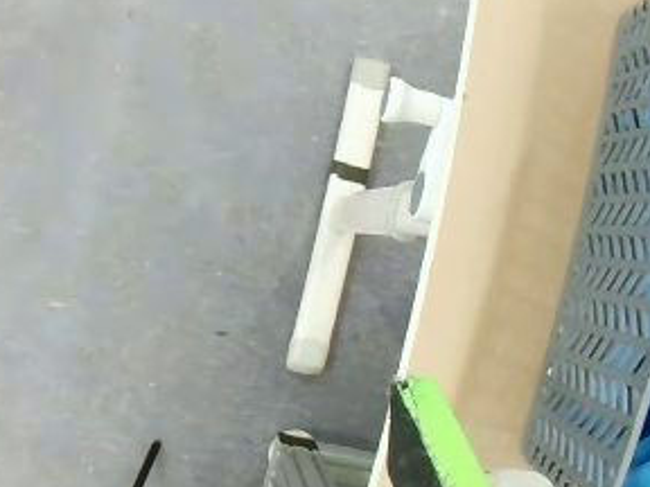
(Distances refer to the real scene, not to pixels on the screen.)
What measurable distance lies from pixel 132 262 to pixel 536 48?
945 mm

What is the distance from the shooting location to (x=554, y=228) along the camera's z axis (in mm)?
463

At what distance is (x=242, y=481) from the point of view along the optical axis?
4.368 ft

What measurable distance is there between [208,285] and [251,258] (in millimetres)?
82

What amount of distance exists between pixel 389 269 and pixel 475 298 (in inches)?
35.13

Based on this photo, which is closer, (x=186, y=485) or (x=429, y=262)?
(x=429, y=262)

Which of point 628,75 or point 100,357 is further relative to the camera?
point 100,357

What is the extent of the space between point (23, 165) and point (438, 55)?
0.715 metres

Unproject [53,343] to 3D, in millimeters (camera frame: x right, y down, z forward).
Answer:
(-437, 169, 1272)

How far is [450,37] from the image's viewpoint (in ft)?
4.429

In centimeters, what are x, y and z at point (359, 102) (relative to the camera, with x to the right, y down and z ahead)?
(5.9, -22.5, 130.2)

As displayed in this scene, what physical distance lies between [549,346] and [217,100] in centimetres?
92.9

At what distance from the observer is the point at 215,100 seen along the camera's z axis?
4.239 ft

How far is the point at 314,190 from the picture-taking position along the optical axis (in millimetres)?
1324

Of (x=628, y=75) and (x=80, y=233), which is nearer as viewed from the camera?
(x=628, y=75)

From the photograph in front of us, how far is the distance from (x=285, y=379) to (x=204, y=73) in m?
0.518

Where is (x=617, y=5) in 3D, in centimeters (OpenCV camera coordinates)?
(18.3, -14.0, 46.4)

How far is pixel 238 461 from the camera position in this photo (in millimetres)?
1328

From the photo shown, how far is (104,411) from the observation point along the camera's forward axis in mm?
1290

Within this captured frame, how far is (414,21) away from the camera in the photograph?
1339 mm

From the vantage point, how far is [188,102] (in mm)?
1286
